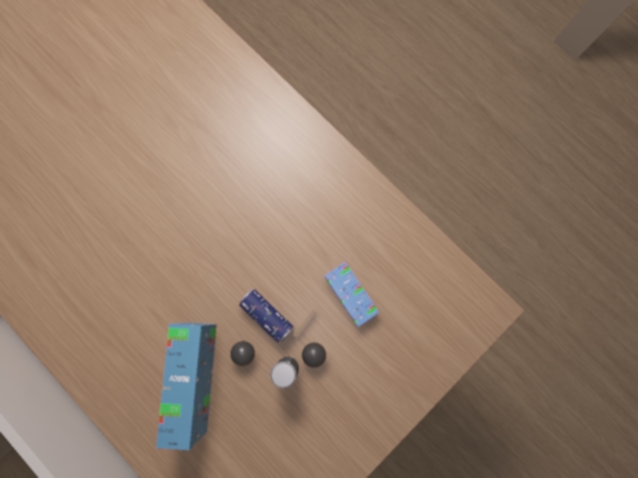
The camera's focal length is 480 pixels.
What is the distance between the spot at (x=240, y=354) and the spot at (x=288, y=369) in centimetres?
13.8 centimetres
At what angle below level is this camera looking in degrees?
81 deg
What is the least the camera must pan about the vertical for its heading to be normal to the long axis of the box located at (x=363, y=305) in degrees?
57 deg
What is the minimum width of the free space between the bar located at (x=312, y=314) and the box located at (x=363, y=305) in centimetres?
6.1 centimetres
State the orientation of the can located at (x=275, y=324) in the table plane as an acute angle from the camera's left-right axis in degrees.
43 deg
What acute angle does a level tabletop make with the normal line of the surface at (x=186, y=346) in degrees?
90 deg
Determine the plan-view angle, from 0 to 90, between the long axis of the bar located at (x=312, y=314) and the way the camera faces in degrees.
39 deg
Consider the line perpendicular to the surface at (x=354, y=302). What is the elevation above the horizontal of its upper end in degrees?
90 deg
